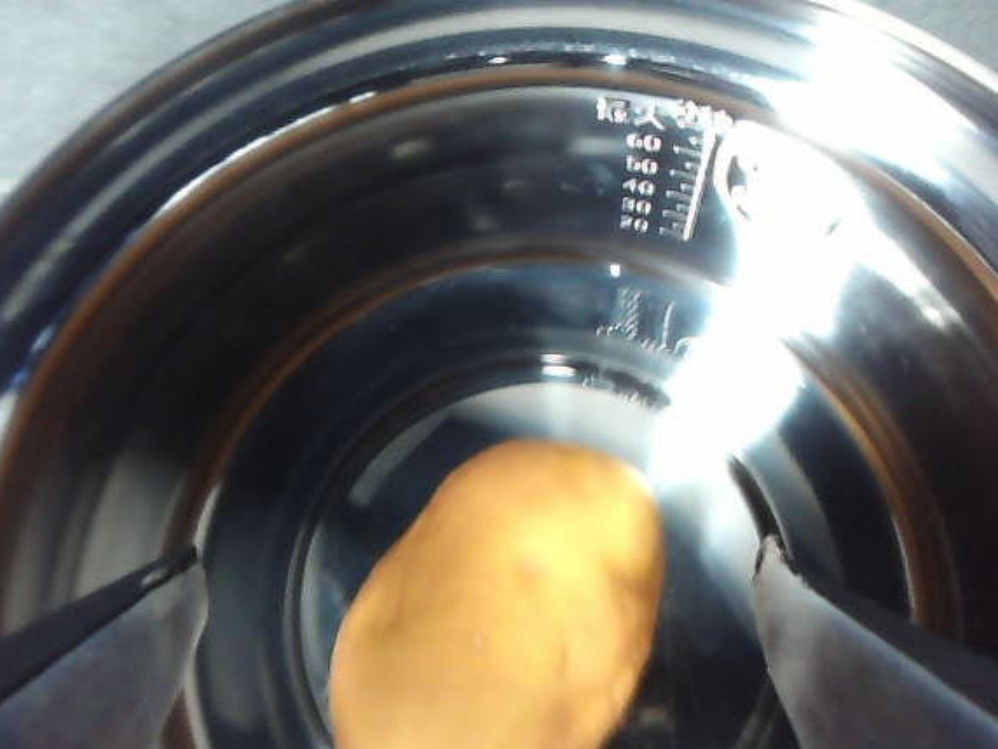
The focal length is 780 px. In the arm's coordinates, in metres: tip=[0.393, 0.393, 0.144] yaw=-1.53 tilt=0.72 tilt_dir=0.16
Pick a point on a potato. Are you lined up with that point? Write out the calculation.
Potato: pixel (503, 611)
Where the gripper would land if lowered vertically: (488, 580)
Error right in the picture ≈ 0.003 m
Error up in the picture ≈ -0.006 m
Picture right, in the arm's axes = (cos(yaw), sin(yaw)) = (cos(-1.53), sin(-1.53)) = (0.041, -0.999)
Picture up, in the arm's axes = (-sin(yaw), cos(yaw)) = (0.999, 0.041)
Move = error right * picture right + error up * picture up = 0.003 * (0.041, -0.999) + (-0.006) * (0.999, 0.041) = (-0.006, -0.003) m
New position = tip + move = (0.393, 0.393) + (-0.006, -0.003) = (0.387, 0.390) m
Distance to move = sqrt((-0.006)^2 + (-0.003)^2) = 0.007 m
Lined up (within 0.02 m)? 0.007 < 0.02, so yes
